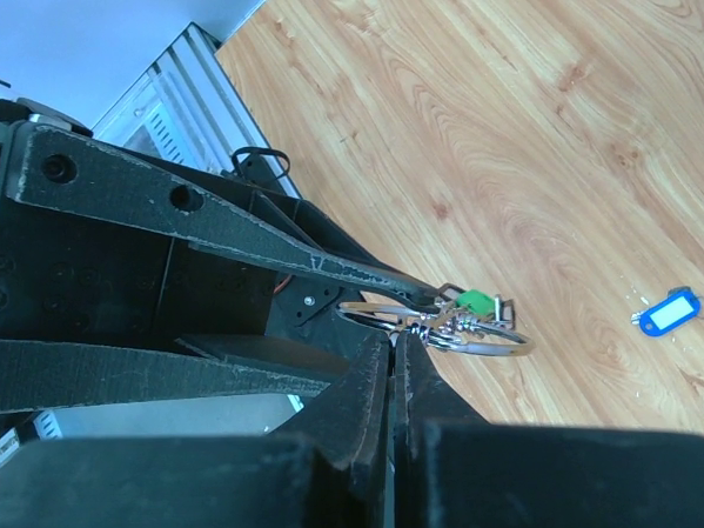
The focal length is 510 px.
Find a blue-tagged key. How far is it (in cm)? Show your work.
Pixel: (677, 308)
Edge pixels: (642, 330), (696, 295)
Size in pixels = sqrt((696 - 642)^2 + (330 - 295)^2) = 64 px
True size ≈ 5.0 cm
Depth = focal length * true size / size in pixels = 510 * 5.0 / 64 = 39.8 cm
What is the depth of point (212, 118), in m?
0.610
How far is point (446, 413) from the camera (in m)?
0.085
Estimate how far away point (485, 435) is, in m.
0.035
